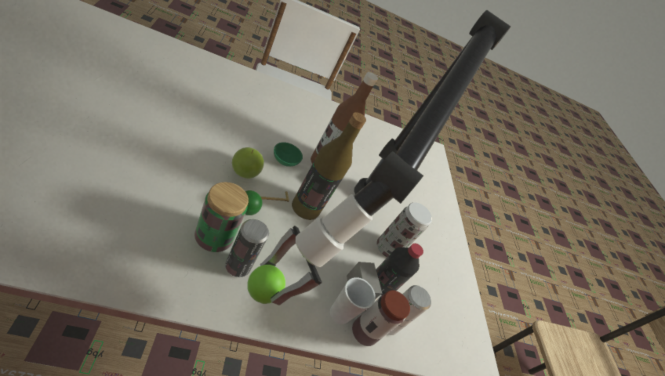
### Say whether the bowl at 287,154 sits closer to the lens than the bottle at 399,267 does. Answer yes or no.
No

### Tell me if pixel 363,199 is farther away than the jar at 381,318. Answer yes or no.
No

### Need to know the nearer one: pixel 68,190 or pixel 252,168.
Pixel 68,190

### For my depth test, please say which of pixel 35,290 and pixel 386,232 is the farther object.
Pixel 386,232

### Estimate the true distance between the bottle at 399,267 and the jar at 381,318.
About 0.140 m

### How much distance separates the camera from pixel 73,85?
About 0.951 m

### Find the real distance, not the image one, between the bowl at 287,154 and pixel 73,85.
About 0.534 m

### I want to know how far pixel 376,167 is from the camera.
About 1.048 m

